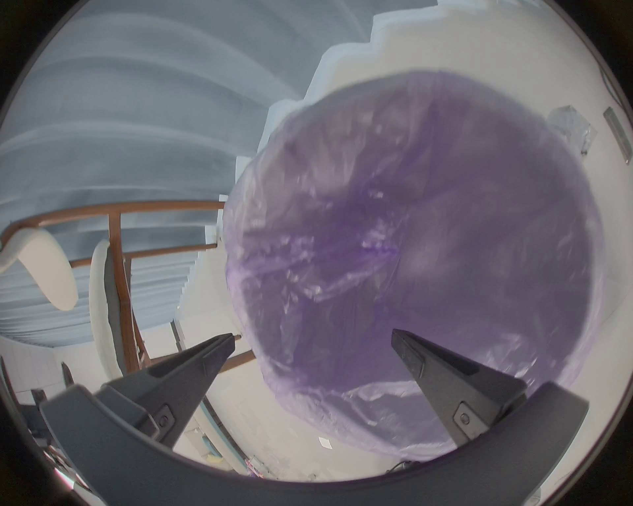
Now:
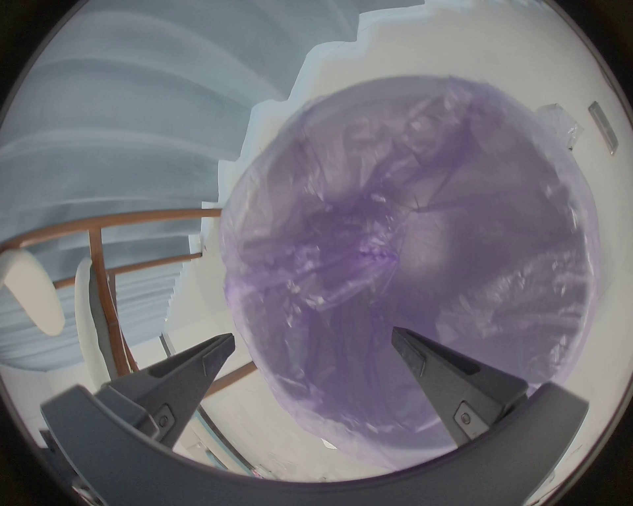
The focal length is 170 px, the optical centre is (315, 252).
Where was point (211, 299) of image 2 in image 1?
[223, 289]
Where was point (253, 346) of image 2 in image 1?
[249, 328]
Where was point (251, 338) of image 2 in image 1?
[247, 321]
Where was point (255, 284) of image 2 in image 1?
[251, 269]
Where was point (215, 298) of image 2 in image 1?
[227, 289]
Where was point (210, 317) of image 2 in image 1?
[220, 306]
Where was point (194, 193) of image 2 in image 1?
[212, 186]
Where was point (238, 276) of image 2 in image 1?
[236, 260]
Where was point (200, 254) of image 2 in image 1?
[215, 245]
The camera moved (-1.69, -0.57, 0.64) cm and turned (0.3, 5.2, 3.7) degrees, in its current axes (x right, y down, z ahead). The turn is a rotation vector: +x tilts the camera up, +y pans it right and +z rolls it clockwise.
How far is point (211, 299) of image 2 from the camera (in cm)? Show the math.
Same point in image 1: (223, 289)
Lens distortion: too large to triangulate
Depth by eye ≈ 68.1 cm
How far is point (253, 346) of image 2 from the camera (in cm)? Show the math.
Same point in image 1: (249, 328)
Lens distortion: too large to triangulate
Depth by eye ≈ 12.9 cm
